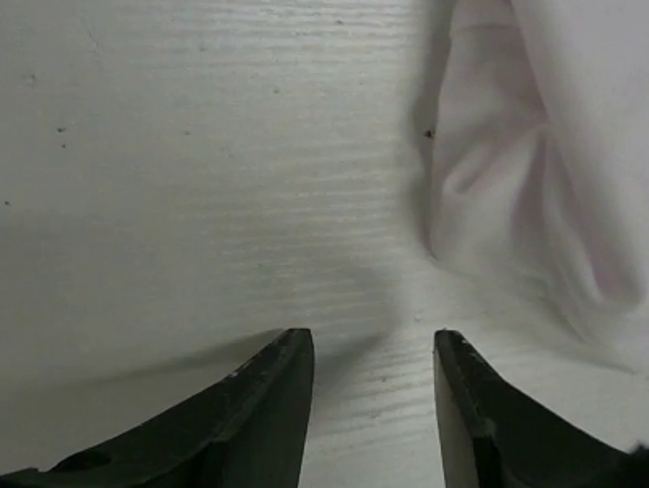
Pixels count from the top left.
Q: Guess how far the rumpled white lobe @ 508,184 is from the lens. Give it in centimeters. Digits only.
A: 16.5
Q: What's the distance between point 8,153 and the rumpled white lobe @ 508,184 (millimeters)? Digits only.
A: 115
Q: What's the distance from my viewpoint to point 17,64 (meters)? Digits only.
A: 0.130
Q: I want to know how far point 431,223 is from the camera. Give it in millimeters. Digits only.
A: 161
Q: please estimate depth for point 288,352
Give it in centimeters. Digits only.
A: 13.0
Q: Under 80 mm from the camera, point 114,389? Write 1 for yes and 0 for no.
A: 0
